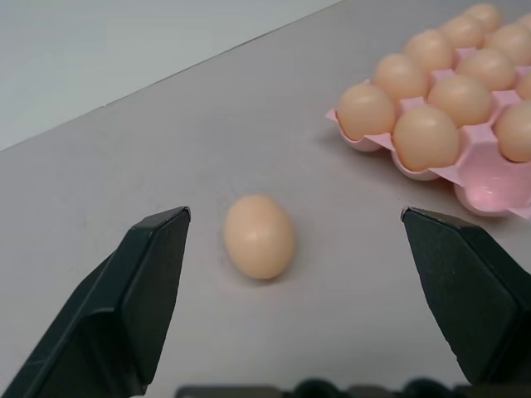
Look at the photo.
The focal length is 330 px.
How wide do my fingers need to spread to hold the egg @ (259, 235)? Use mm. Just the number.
37

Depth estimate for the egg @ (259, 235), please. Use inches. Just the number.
6.4

